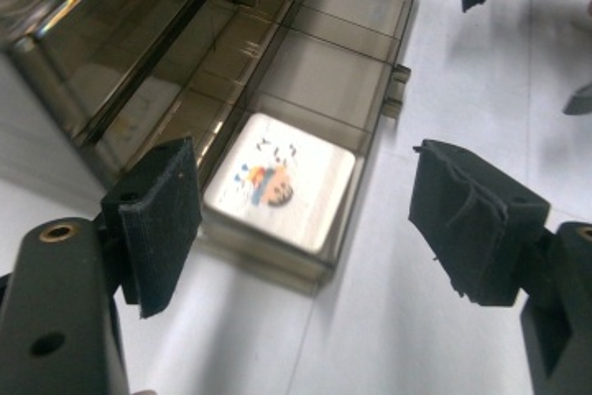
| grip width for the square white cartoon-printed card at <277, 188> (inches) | 2 |
